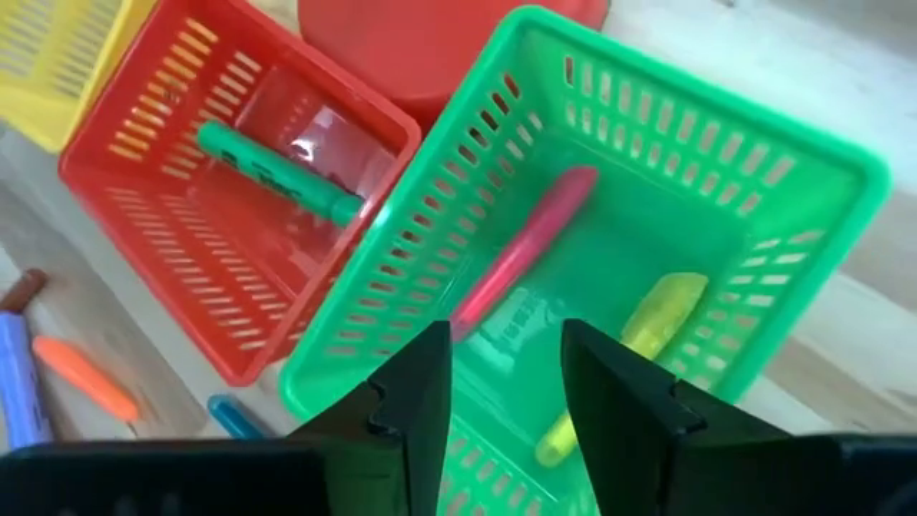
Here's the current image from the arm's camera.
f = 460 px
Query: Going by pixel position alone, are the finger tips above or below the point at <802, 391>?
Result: Above.
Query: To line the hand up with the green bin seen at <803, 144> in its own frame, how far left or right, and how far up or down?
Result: Right 2.9 in, up 1.7 in.
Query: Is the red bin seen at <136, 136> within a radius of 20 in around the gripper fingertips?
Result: Yes.
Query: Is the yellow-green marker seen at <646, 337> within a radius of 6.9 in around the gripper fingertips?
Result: Yes.
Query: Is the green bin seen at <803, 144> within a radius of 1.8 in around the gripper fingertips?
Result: No.
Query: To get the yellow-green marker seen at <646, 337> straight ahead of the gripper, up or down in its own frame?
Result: Down.
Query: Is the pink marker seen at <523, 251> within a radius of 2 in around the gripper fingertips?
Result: No.
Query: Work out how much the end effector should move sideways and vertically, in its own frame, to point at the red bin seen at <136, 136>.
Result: Left 6.9 in, up 1.3 in.
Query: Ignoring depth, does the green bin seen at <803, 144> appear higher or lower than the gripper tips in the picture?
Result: Higher.
